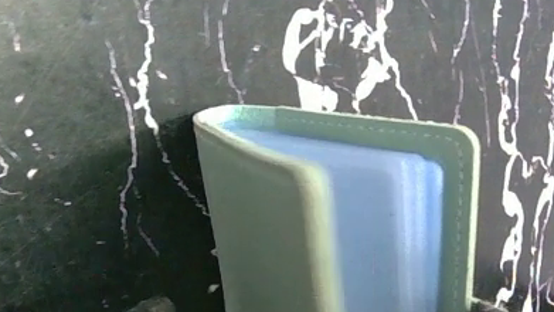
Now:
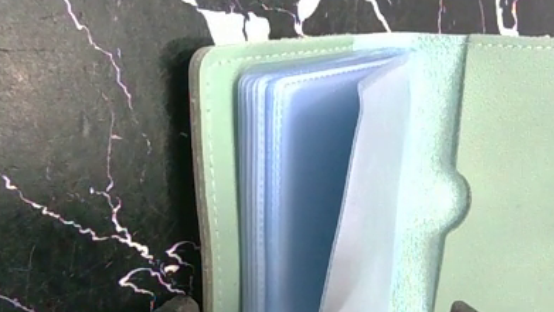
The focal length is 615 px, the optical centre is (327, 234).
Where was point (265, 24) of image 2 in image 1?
[334, 96]
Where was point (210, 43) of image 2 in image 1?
[298, 100]
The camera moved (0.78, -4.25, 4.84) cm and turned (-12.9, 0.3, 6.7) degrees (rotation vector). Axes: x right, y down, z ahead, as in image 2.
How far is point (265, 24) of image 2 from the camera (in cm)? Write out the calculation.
In image 1: (334, 96)
Lens distortion: small
Corrected for the turn = (334, 96) rotated by (12.9, -0.3, -6.7) degrees = (305, -59)
Parallax in y = -59 − 24 = -83 px
Pixels from centre = -59 − 234 = -293 px
Depth = (focal length × move down − pixels from centre × move ahead) / parallax = (615 × (-4.25) − (-293) × 4.84) / (-83) = (-2613.75 − (-1418.12)) / (-83) = -1195.63 / (-83) = 14.4 cm
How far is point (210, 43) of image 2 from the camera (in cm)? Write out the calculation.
In image 1: (298, 100)
Lens distortion: small
Corrected for the turn = (298, 100) rotated by (12.9, -0.3, -6.7) degrees = (267, -50)
Parallax in y = -50 − 43 = -93 px
Pixels from centre = -50 − 234 = -284 px
Depth = (focal length × move down − pixels from centre × move ahead) / parallax = (615 × (-4.25) − (-284) × 4.84) / (-93) = (-2613.75 − (-1374.56)) / (-93) = -1239.19 / (-93) = 13.3 cm
